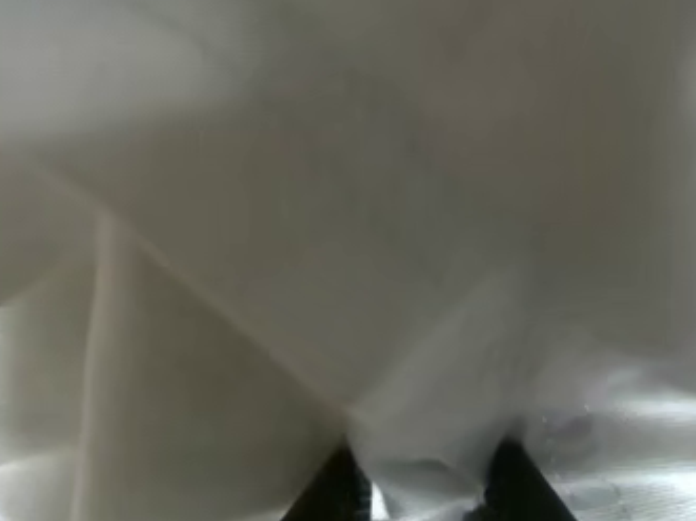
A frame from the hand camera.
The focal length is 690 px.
From where the picture was taken, the spot at [202, 160] is about 8.5 centimeters away.
From the spot at [202, 160] to the spot at [432, 152] it is 2.8 centimeters.
The spot at [299, 286] has a depth from the camera of 8.9 centimeters.
From where the picture was taken, the spot at [162, 120] is about 8.4 centimeters away.
The depth of the spot at [509, 190] is 8.3 centimeters.
From the lens, the spot at [179, 471] is about 9.9 centimeters away.
The real-world distance between the spot at [162, 120] and the spot at [509, 190] is approximately 4.3 centimeters.
